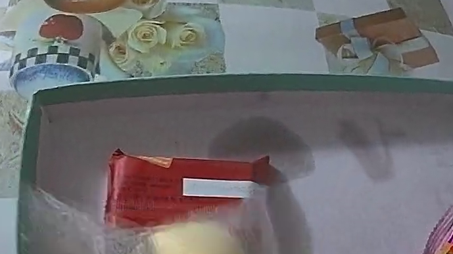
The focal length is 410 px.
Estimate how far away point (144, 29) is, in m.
0.228
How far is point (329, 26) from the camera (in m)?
0.244
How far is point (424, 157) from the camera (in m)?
0.221
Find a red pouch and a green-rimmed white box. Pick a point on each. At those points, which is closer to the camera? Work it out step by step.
Red pouch: pixel (151, 189), depth ~ 16.8 cm
Green-rimmed white box: pixel (370, 157), depth ~ 21.6 cm
Depths: 16.8 < 21.6
Closer: red pouch
